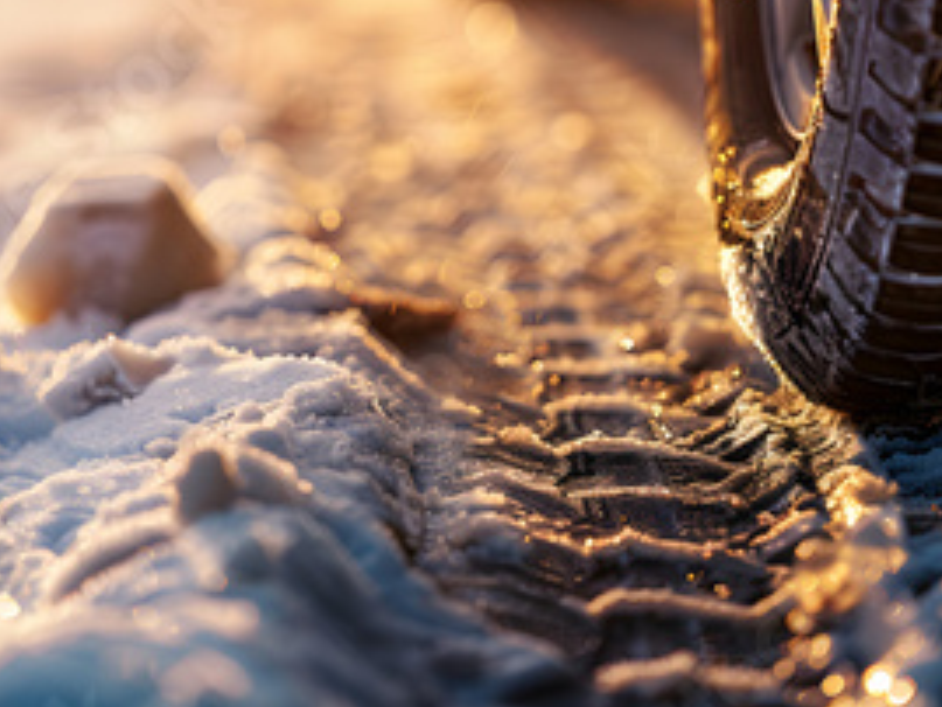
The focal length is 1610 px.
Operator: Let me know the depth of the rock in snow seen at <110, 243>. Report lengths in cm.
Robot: It's roughly 76.9 centimeters from the lens.
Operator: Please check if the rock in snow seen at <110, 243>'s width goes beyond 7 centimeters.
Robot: Yes
